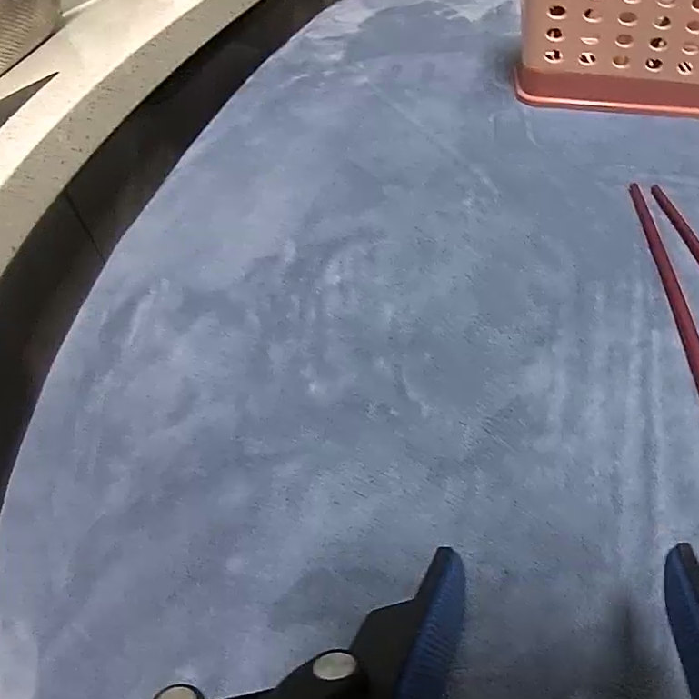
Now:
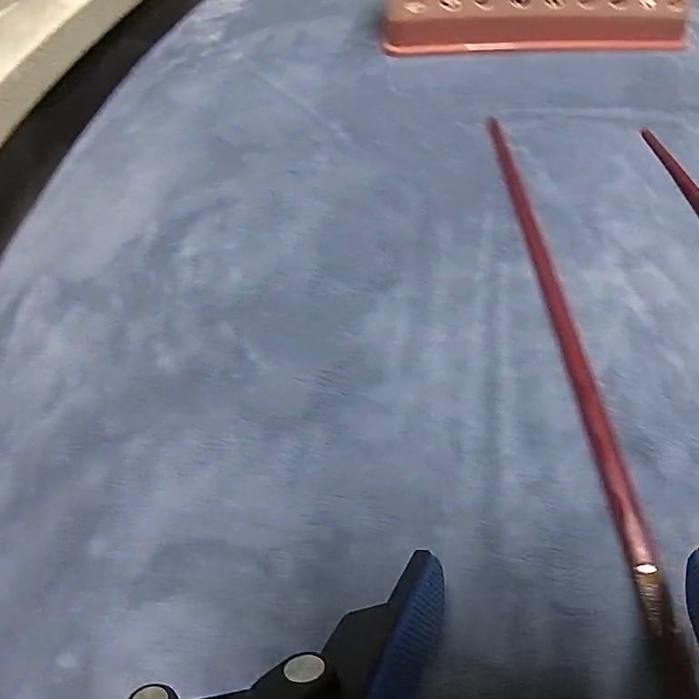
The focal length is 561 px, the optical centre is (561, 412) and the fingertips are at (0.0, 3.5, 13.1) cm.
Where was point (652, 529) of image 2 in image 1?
out of view
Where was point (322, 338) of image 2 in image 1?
[484, 385]
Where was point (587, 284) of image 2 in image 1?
out of view
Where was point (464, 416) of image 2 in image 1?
[623, 473]
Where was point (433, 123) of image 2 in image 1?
[574, 180]
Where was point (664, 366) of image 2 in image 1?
out of view
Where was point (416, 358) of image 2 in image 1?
[578, 415]
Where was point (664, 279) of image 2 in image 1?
out of view
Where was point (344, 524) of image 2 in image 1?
[509, 564]
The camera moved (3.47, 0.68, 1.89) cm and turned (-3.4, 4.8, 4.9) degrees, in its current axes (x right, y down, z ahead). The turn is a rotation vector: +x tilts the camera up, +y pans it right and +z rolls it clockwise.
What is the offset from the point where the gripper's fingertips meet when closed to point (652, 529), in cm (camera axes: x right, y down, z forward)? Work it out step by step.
In image 1: out of view, so can't triangulate
Estimated depth ~ 15.5 cm
Right of the camera = (x - centre x) * depth / focal length = (652 - 561) * 15.5 / 561 = 2.5 cm
Down from the camera = (y - centre y) * depth / focal length = (529 - 412) * 15.5 / 561 = 3.2 cm
From the fingertips = (right, down, depth) - fingertips = (2.5, 3.2, 15.5) - (0.0, 3.5, 13.1) = (2.5, -0.3, 2.4) cm
Is that point where the fingertips would close? no
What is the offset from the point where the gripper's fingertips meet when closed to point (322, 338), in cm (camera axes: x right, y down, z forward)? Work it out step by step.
In image 1: (484, 385)
Lens distortion: too large to triangulate
Estimated depth ~ 17.2 cm
Right of the camera ~ -7.9 cm
Down from the camera ~ -2.4 cm
From the fingertips = (right, down, depth) - fingertips = (-7.9, -2.4, 17.2) - (0.0, 3.5, 13.1) = (-7.9, -5.9, 4.1) cm
Is that point where the fingertips would close? no
